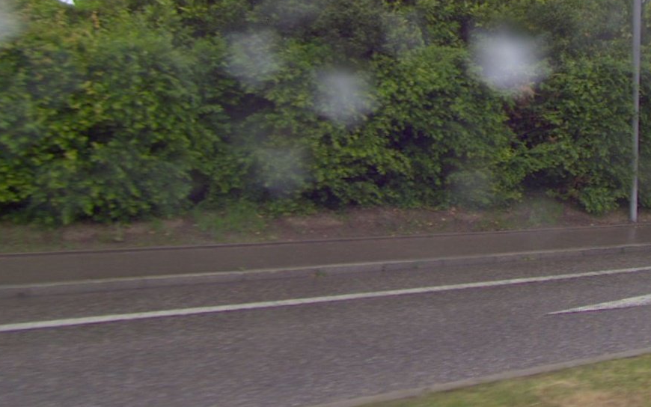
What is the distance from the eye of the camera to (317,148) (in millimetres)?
11180

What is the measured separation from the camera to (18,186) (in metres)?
9.55

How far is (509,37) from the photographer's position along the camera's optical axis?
14486 millimetres

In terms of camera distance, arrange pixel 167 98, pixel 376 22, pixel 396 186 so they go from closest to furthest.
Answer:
1. pixel 167 98
2. pixel 376 22
3. pixel 396 186

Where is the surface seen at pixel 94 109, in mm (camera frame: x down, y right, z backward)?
(-1154, -2884, -9606)

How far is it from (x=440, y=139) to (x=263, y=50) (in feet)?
10.9

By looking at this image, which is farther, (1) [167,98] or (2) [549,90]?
(2) [549,90]

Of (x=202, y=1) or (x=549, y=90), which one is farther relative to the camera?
(x=549, y=90)

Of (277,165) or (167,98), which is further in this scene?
(277,165)

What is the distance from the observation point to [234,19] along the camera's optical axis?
11333 millimetres

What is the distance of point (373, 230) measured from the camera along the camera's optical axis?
1138cm

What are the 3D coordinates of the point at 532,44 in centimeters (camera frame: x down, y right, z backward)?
(-305, 414, -1424)

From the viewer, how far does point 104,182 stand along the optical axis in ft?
32.7

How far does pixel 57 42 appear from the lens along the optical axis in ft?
32.0

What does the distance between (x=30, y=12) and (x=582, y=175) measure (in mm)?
9739

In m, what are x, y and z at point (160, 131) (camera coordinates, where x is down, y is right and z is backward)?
(-0.95, -2.21, -10.22)

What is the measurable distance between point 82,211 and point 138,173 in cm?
85

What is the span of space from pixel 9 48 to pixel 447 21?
832cm

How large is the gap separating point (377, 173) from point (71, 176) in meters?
4.82

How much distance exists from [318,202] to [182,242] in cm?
245

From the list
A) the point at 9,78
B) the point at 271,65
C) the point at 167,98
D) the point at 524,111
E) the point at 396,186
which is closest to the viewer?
the point at 9,78

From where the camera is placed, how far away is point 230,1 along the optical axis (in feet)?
37.2

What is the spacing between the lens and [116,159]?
10010 millimetres
